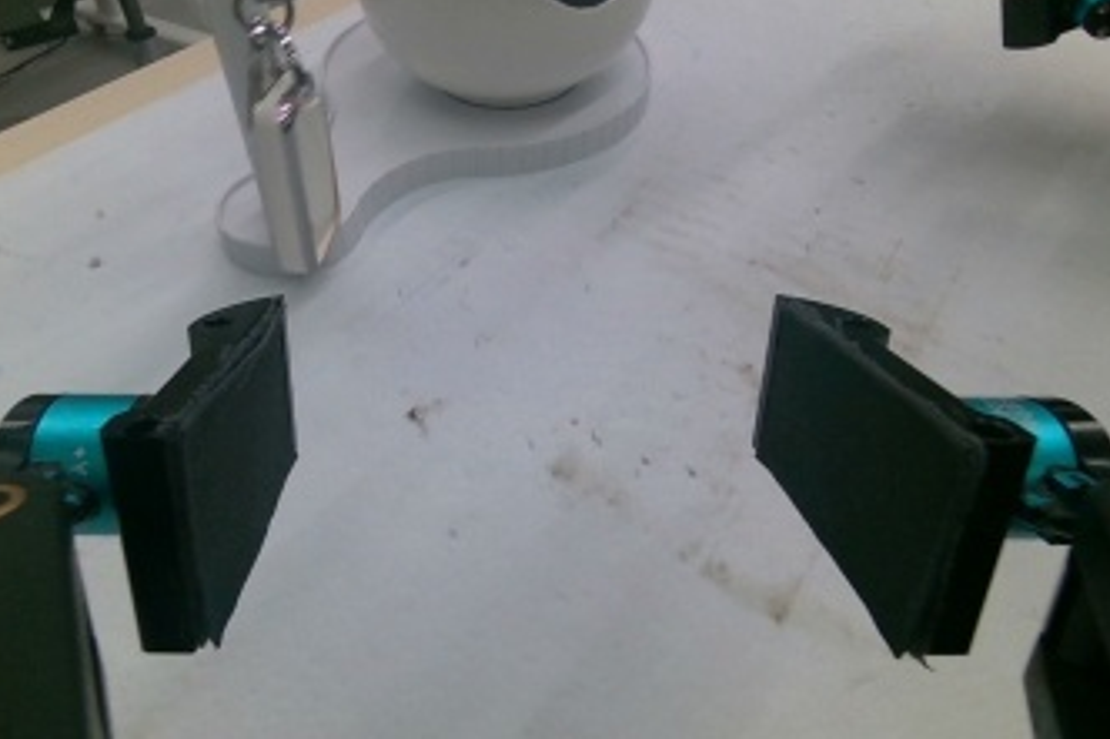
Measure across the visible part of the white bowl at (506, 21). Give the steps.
Real size ≈ 11.2 cm
Opposite edges: (372, 21), (640, 21)
Size in pixels = 640 − 372 = 268 px
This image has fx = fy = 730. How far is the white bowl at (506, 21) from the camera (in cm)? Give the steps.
Distance from the camera = focal length × real size / size in pixels = 730 × 11.2 / 268 = 30.5 cm
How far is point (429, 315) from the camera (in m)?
0.268
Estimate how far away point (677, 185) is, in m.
0.318
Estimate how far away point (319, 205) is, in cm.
26.8
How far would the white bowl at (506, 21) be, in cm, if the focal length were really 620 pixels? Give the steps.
Distance from the camera = focal length × real size / size in pixels = 620 × 11.2 / 268 = 25.9 cm
